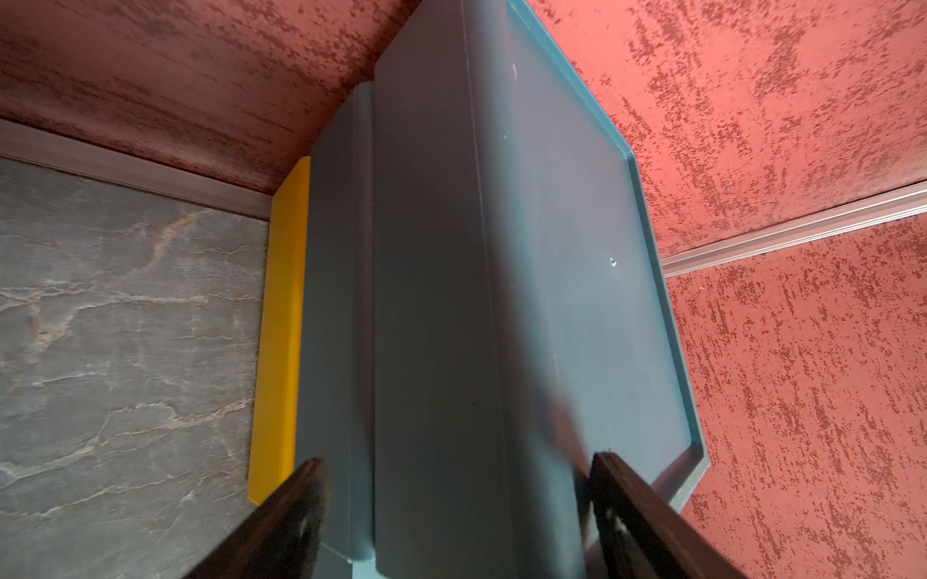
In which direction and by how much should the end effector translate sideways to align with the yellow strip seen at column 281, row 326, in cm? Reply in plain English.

The left/right displacement of the yellow strip seen at column 281, row 326 relative to the tool tip is 11.0 centimeters to the left.

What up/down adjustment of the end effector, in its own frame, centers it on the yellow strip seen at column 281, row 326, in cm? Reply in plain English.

The gripper's vertical error to the yellow strip seen at column 281, row 326, expressed in its own frame, is 2.3 centimeters down.

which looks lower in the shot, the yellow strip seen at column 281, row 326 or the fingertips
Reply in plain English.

The fingertips are lower in the shot.

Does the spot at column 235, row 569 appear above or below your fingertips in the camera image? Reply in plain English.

The spot at column 235, row 569 appears below the fingertips in the camera image.

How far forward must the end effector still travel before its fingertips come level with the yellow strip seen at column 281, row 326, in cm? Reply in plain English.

To be level with the yellow strip seen at column 281, row 326, the gripper must still advance 10.7 centimeters.

